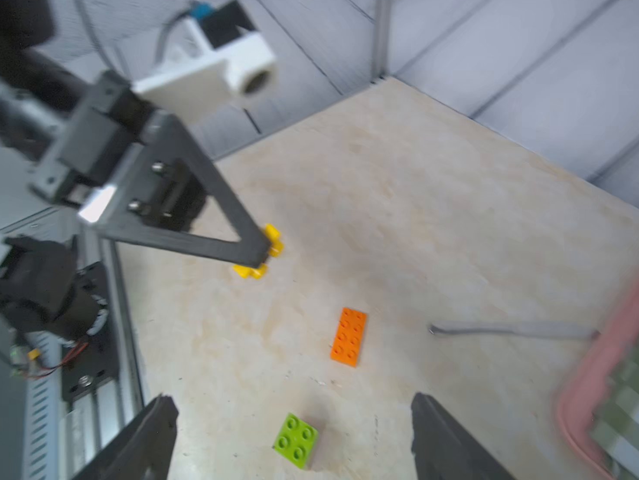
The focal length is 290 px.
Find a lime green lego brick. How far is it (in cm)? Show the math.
Location: (295, 441)
Edge pixels: (279, 432), (312, 450)
Size in the image = sqrt((312 - 279)^2 + (450 - 432)^2) = 38 px
True size ≈ 3.2 cm
Distance from the camera = focal length * true size / size in the image = 290 * 3.2 / 38 = 24.4 cm
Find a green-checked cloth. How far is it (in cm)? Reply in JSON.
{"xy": [634, 426], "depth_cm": 26.4}
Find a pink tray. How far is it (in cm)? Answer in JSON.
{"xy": [584, 392], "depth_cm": 29.6}
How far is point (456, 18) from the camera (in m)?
0.541
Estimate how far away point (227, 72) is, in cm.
17.0
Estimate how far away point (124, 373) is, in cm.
38.0
